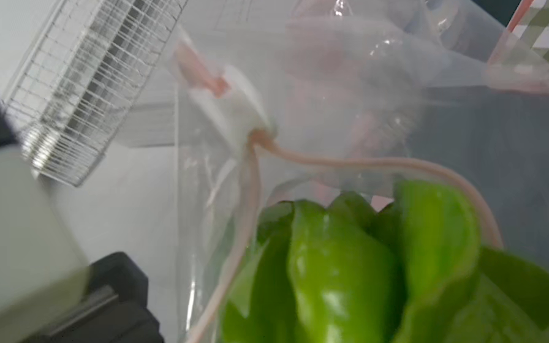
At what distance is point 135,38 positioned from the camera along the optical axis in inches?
23.09

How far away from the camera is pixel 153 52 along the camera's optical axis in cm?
59.7

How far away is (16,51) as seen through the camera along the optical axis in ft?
1.87

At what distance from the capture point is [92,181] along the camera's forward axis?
0.63m

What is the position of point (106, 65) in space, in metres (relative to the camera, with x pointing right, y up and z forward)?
(-0.216, 0.131, 0.586)

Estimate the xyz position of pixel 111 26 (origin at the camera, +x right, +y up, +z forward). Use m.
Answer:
(-0.205, 0.176, 0.576)

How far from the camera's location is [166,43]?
598 mm

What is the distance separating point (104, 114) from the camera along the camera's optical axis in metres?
0.60

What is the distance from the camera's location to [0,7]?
560mm

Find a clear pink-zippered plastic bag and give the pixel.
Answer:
[469,70]

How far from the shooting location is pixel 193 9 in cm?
59.9
